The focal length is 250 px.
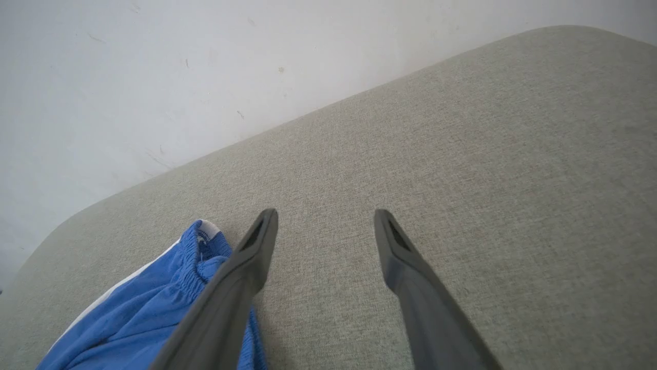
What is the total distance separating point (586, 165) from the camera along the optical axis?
0.548 feet

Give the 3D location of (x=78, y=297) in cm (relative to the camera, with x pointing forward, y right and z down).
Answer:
(27.1, -27.9, 12.9)

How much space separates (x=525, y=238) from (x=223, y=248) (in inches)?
8.77

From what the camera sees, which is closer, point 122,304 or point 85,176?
point 122,304

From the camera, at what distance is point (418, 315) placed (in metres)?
0.067

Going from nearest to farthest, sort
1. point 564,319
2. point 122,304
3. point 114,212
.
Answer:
point 564,319 < point 122,304 < point 114,212

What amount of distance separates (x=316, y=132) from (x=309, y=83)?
211mm

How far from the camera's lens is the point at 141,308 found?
180mm

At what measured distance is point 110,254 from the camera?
1.006ft

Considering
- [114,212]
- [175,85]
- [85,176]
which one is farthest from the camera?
[85,176]

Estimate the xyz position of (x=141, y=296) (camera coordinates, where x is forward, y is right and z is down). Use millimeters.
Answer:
(191, -142, 87)

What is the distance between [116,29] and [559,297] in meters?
0.643

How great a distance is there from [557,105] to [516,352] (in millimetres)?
207

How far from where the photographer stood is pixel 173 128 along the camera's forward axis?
1.815ft

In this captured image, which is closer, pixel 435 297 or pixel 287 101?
pixel 435 297

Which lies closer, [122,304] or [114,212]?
[122,304]

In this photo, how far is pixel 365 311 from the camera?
0.516 feet

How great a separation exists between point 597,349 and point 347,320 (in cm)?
12.5

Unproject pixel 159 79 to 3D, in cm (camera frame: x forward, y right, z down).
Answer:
(47.7, -32.0, -19.7)

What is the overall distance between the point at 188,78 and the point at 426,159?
47.0 cm

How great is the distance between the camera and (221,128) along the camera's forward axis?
0.558 meters

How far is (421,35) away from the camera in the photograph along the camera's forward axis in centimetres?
43.8

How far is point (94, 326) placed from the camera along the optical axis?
0.593 ft
